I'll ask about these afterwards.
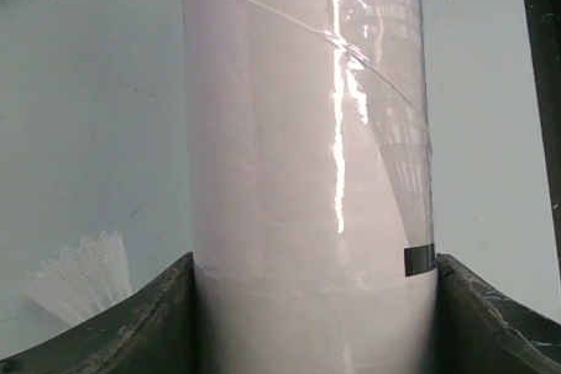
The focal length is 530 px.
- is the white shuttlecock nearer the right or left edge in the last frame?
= left
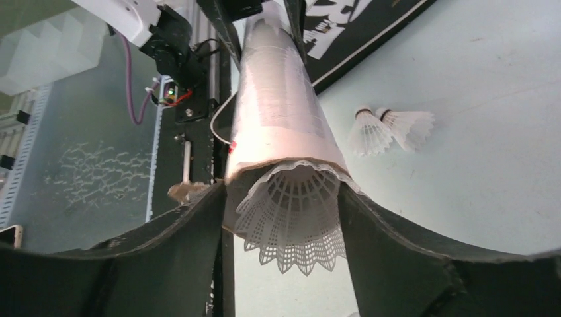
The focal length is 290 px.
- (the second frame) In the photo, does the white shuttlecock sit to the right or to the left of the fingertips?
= right
